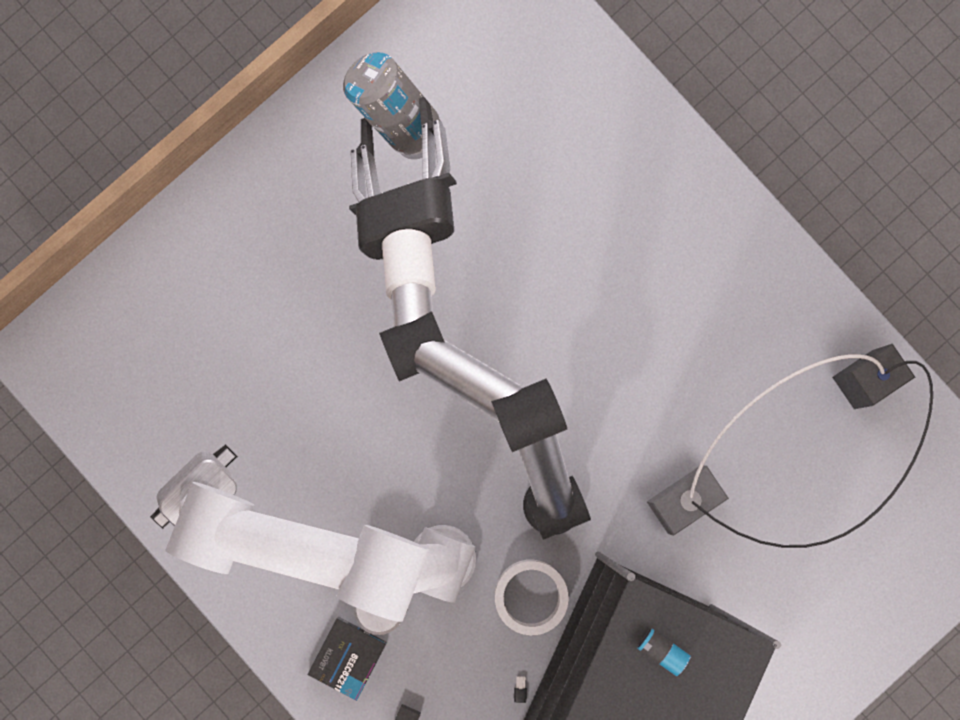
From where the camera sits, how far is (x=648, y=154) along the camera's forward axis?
2.198 m

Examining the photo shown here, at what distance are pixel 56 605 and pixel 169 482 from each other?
1236 millimetres

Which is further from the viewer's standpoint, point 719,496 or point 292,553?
point 719,496

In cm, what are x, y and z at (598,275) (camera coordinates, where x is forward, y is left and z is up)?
(218.6, -16.4, 11.7)

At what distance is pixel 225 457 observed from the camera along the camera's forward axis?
1.802 meters

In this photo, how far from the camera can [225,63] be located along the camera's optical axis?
2970 millimetres

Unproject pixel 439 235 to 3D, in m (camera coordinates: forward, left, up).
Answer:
(1.868, 0.048, 0.147)

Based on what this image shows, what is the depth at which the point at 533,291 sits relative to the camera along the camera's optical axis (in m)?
2.184

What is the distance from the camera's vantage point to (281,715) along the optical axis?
2.881m

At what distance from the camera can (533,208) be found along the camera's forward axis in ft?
7.195

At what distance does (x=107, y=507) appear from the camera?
290.9 centimetres

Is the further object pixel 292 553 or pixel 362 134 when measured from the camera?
pixel 362 134

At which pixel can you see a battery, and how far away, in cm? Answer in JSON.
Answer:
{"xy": [664, 652], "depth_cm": 164.5}

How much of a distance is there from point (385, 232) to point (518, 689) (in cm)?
67.5

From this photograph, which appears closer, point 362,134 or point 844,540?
point 362,134

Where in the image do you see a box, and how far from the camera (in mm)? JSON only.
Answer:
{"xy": [347, 658], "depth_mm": 2120}

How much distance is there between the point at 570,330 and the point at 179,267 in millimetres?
548

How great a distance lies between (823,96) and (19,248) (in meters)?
1.530

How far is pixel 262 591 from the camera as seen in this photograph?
2155 mm
